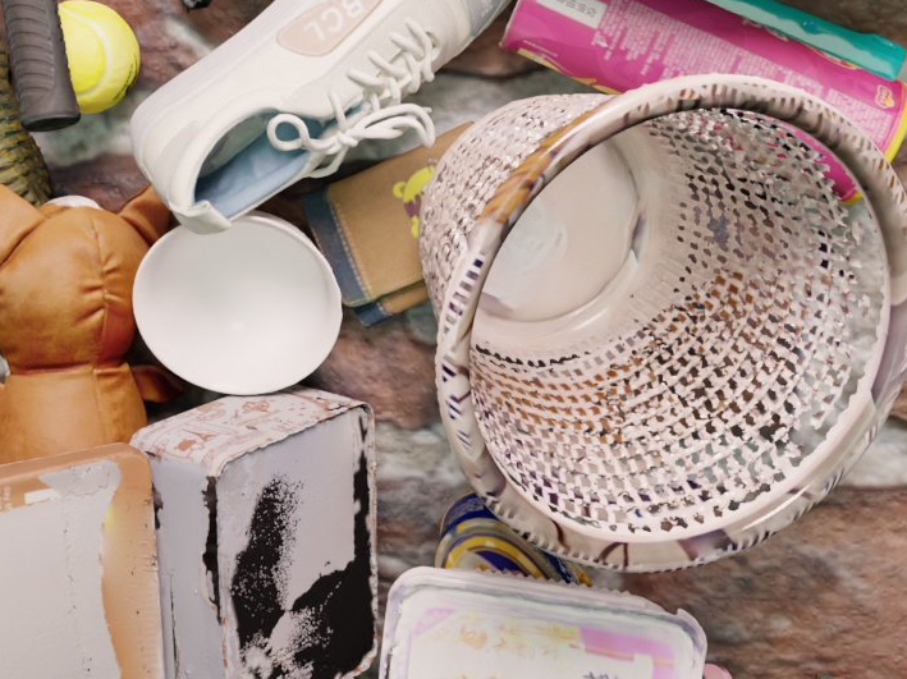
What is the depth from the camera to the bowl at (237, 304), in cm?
68.9
